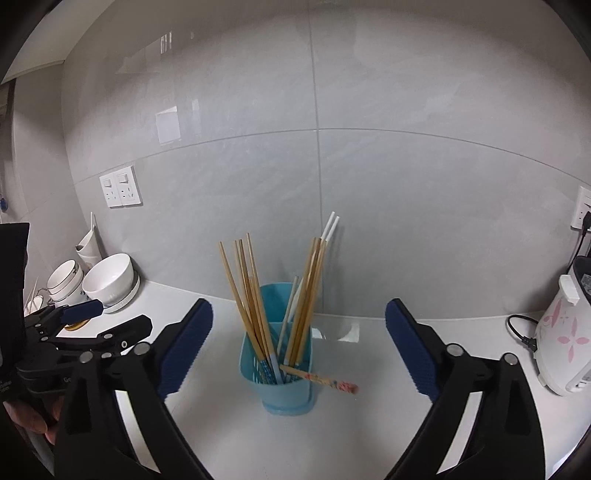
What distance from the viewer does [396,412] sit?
0.248m

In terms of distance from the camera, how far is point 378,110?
9.38 inches

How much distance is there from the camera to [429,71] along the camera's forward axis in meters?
0.190

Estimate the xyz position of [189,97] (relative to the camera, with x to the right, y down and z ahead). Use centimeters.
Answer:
(-17.5, -22.4, 27.4)

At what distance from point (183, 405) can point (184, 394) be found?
24 mm

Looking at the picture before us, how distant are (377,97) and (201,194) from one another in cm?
31.1

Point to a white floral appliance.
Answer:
[561, 333]

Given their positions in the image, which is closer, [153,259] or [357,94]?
[357,94]

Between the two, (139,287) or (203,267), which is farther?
(139,287)

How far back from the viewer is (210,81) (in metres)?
0.256

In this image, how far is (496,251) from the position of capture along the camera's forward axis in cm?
28.3

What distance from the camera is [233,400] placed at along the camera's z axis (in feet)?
0.946

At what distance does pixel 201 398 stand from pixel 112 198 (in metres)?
0.504

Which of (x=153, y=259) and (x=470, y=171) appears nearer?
(x=470, y=171)

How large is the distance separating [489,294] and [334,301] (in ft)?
1.064

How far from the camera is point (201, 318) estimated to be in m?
0.097

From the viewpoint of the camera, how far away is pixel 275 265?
40.3 centimetres

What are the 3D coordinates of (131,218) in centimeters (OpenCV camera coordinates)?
(-41.3, -5.3, 44.2)

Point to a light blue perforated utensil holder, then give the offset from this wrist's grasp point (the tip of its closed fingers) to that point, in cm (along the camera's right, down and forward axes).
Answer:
[278,379], offset (-3.1, 14.8, 13.1)
